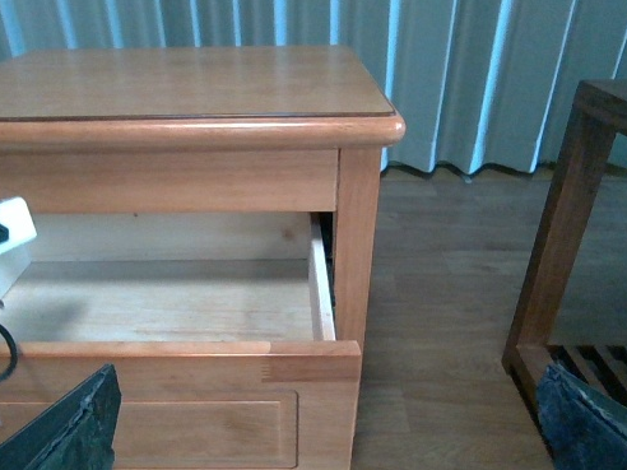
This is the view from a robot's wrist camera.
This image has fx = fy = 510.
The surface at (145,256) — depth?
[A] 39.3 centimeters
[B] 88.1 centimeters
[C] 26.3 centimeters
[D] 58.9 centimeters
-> D
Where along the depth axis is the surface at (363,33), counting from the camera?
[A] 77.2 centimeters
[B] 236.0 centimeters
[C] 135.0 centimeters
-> C
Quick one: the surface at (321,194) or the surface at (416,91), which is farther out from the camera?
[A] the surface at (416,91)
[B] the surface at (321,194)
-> A
